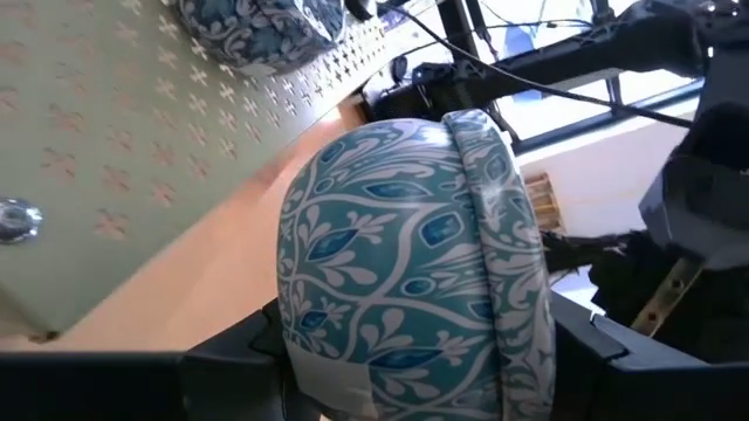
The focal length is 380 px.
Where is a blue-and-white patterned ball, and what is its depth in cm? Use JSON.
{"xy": [404, 269], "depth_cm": 5.5}
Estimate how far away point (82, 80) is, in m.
0.090
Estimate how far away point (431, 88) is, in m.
0.538
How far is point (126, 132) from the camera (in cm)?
9.6
